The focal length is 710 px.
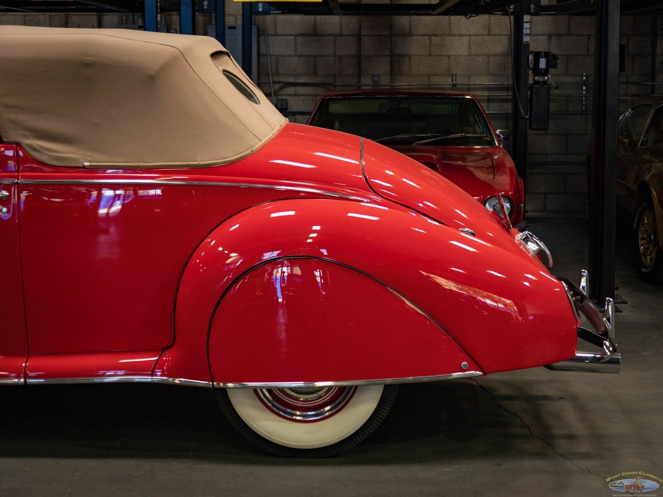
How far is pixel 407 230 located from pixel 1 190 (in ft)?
4.95

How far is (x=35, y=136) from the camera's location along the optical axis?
2.68 metres

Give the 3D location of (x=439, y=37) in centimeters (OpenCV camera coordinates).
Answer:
(150, -292, 973)

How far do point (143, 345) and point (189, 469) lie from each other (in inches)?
20.6

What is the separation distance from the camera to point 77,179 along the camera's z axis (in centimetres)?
262

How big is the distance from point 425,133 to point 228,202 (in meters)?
3.64

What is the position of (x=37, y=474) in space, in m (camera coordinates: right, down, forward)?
(-1.13, 0.87, 2.71)

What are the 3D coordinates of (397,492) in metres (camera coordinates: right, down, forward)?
(0.24, 0.89, 2.57)

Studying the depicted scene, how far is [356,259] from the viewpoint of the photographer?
8.21 feet

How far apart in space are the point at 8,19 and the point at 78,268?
34.1 ft

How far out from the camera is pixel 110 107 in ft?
8.91

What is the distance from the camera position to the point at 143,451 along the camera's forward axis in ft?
9.50

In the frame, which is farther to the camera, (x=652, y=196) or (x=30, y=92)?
(x=652, y=196)

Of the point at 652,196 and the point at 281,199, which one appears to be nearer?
the point at 281,199

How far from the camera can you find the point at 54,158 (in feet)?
8.70

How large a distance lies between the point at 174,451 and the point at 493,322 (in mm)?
1401

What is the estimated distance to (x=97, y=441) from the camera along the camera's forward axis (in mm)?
2980

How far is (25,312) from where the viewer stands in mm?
2670

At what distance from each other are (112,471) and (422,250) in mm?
1468

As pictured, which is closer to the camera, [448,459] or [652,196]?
[448,459]

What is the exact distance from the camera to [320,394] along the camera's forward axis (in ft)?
9.13
